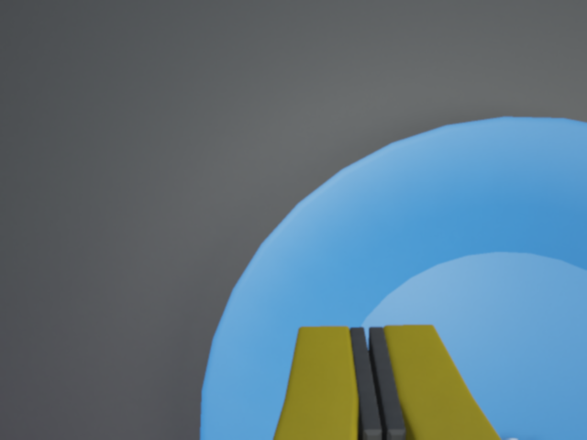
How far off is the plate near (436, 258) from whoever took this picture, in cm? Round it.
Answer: About 24 centimeters.
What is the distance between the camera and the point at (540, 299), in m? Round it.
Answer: 0.24 meters or so.
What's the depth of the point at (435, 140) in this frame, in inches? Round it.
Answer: Depth: 9 inches.
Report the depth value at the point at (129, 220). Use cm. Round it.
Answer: It's 26 centimeters away.
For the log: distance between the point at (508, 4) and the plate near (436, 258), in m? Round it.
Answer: approx 0.11 meters
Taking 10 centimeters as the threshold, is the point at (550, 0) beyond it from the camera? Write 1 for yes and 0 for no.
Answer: 1
